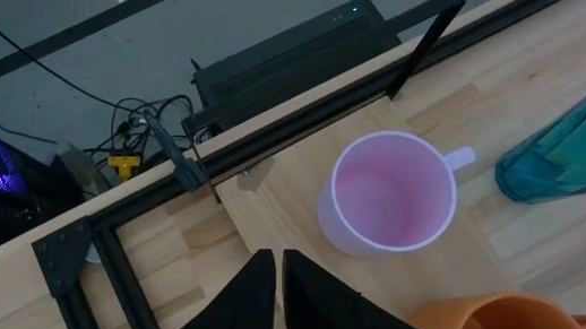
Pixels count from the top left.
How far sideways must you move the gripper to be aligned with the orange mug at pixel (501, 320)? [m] 0.184 metres right, roughly.
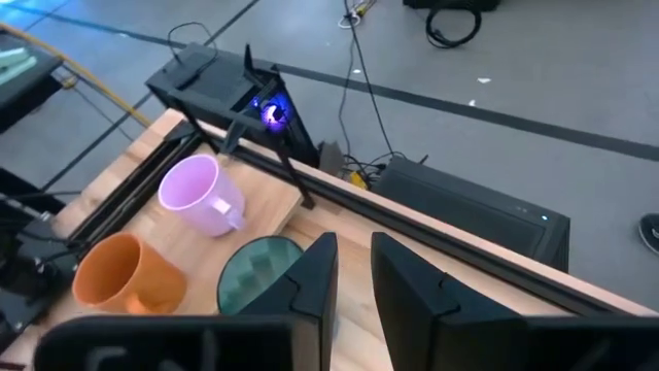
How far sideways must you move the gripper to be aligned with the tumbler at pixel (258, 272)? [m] 0.074 metres left, roughly.
